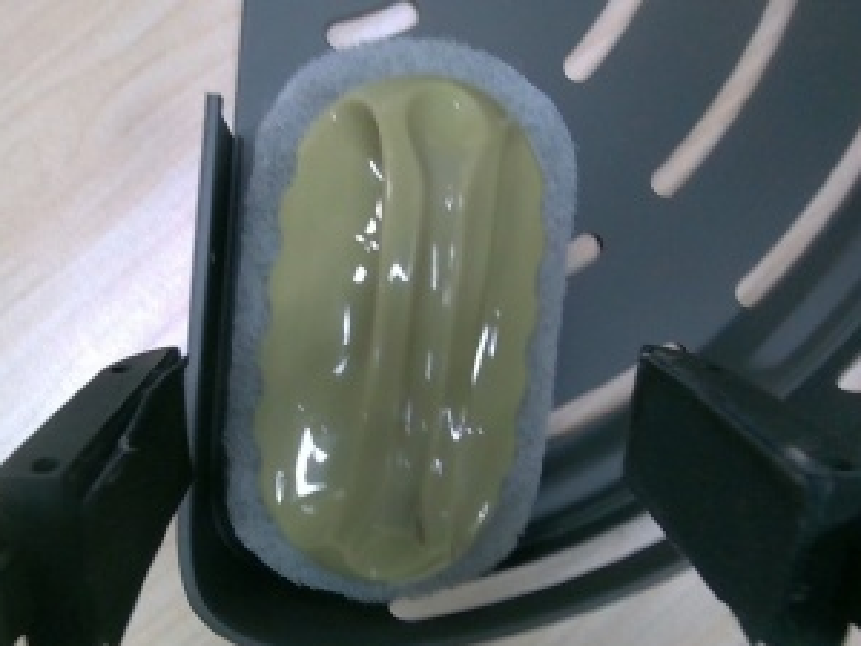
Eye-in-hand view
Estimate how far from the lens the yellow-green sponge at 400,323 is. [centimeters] The depth is 13.1 centimeters.
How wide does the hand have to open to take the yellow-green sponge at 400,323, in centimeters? Just about 7.6 centimeters.
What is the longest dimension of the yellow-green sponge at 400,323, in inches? It measures roughly 5.3 inches.
